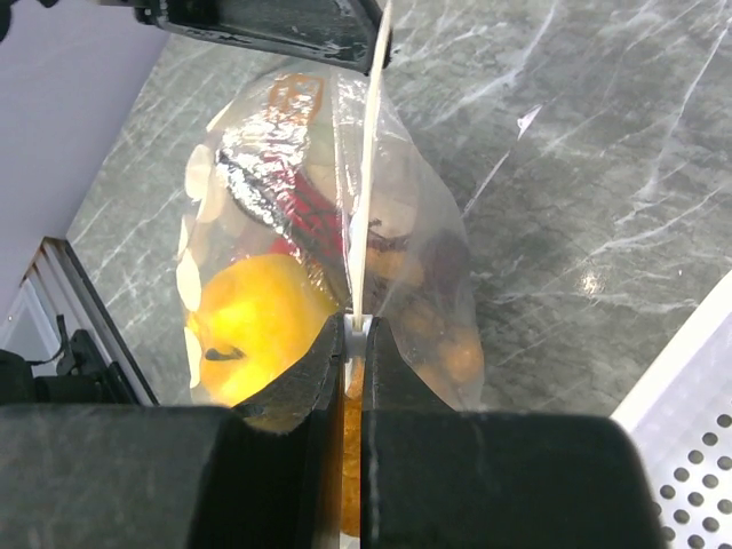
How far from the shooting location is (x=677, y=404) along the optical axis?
0.737 feet

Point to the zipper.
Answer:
(367, 172)

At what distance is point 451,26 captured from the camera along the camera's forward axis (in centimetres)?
36.3

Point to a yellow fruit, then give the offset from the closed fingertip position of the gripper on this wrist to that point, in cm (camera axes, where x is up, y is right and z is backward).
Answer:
(257, 320), offset (-0.1, -4.2, -3.5)

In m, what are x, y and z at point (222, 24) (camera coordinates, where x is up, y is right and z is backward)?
(0.091, -0.056, -0.163)

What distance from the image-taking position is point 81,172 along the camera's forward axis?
64.7cm

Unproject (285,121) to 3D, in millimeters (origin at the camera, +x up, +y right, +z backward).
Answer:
(63, -37, -188)

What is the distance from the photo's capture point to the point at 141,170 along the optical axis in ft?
1.874

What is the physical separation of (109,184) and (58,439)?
68.1cm

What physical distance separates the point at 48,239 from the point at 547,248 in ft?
2.354

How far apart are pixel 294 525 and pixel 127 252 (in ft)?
1.900

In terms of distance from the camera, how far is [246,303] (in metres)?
0.186

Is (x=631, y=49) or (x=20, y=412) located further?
(x=631, y=49)

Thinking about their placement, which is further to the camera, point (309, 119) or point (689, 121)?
point (689, 121)

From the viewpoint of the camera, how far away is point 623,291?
268 mm

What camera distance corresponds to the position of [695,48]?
0.884 feet

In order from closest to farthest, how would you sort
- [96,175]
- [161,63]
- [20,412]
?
[20,412] → [161,63] → [96,175]

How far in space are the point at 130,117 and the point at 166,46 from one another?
0.106 metres

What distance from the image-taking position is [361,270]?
0.464 ft
